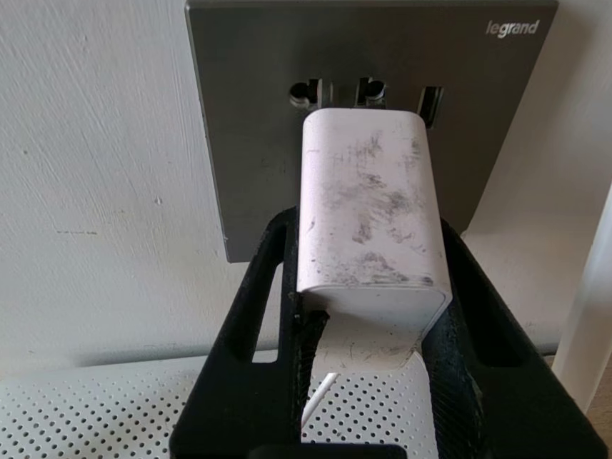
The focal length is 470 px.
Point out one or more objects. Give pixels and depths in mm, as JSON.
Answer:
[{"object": "wall socket", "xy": [261, 123], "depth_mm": 129}, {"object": "adapter", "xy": [368, 210], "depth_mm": 99}, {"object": "router", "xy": [75, 423], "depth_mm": 200}]

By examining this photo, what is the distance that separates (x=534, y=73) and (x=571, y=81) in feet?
0.044

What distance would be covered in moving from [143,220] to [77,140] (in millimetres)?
36

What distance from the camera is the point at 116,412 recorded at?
0.669 feet

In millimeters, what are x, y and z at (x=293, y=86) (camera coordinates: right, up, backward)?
(-3, 37, -123)

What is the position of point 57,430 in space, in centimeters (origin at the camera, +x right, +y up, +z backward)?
(-10.7, -8.7, -19.9)

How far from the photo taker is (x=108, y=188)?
0.154m

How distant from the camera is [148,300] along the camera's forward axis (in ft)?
0.653

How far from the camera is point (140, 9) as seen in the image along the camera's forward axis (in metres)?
0.115

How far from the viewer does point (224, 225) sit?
0.157 metres

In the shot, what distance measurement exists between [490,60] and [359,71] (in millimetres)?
35

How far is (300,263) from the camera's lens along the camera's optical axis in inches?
3.75

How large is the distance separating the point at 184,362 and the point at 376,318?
0.493ft

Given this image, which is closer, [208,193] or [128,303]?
[208,193]

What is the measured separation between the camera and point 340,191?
0.102 meters

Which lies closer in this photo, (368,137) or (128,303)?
(368,137)

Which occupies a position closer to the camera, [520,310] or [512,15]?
[512,15]

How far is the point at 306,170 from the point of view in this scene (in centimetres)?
10.8
